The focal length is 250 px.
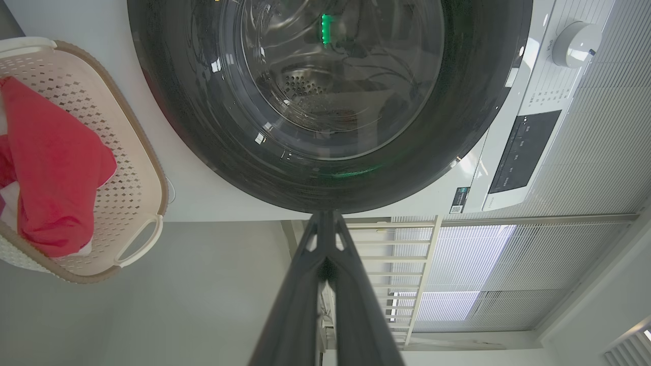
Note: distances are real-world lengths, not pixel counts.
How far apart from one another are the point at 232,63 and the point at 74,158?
0.821 ft

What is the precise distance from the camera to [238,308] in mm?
1001

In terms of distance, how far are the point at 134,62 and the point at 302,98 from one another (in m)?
0.250

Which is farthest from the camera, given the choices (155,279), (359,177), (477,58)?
(155,279)

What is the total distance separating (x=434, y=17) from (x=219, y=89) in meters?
0.304

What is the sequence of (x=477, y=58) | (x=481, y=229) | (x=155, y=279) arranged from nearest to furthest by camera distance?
(x=477, y=58)
(x=155, y=279)
(x=481, y=229)

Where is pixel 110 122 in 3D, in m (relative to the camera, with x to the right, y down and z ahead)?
(-0.348, -0.089, 0.386)

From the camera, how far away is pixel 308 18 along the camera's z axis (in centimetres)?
34.8

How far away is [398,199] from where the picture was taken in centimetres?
40.6

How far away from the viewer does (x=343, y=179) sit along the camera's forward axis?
41.2cm

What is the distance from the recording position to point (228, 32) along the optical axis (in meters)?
0.340

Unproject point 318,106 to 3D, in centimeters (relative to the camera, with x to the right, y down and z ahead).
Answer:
(-1.1, -11.7, 40.4)

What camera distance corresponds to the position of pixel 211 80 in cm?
34.4

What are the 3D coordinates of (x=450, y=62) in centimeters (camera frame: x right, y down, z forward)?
(16.0, -14.7, 31.1)

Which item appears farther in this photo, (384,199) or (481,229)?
(481,229)

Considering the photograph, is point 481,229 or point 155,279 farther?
point 481,229

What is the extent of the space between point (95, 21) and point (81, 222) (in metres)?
0.272

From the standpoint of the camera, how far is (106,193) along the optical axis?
1.399ft

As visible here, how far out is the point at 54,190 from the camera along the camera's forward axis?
0.915ft

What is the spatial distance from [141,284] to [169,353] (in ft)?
0.720

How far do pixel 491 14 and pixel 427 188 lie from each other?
272 mm

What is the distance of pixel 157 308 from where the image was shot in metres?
0.580
